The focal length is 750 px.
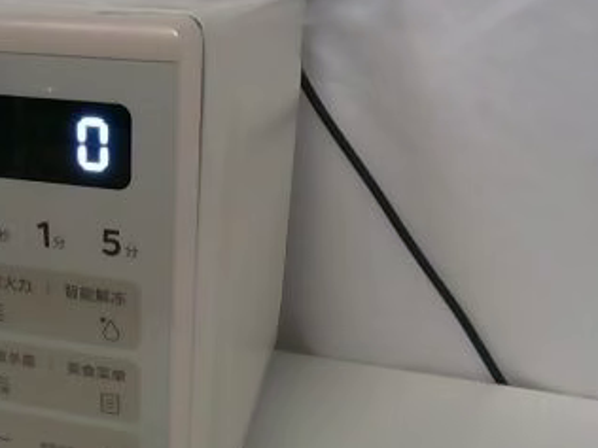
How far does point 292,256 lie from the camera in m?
0.526

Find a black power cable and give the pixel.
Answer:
(400, 231)

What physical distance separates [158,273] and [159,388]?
38mm

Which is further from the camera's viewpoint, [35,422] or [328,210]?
[328,210]

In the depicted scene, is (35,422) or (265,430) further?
(265,430)

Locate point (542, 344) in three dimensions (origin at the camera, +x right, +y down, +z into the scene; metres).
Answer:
(0.160, 0.082, 0.523)

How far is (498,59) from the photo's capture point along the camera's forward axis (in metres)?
0.458

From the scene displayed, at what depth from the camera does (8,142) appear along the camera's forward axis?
0.200 metres

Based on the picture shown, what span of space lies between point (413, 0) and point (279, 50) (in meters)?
0.115

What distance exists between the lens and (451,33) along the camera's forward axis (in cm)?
45.6

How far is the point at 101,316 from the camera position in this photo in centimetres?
21.5

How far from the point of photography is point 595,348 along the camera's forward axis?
1.698 feet

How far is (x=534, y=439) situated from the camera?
1.572 ft

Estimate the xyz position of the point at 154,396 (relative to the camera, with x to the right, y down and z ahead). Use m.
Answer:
(-0.044, 0.053, 0.222)

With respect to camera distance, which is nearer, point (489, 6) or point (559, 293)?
point (489, 6)

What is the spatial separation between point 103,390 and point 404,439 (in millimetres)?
281

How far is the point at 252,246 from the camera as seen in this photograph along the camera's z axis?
0.355 m

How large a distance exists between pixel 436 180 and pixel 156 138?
32.0 centimetres
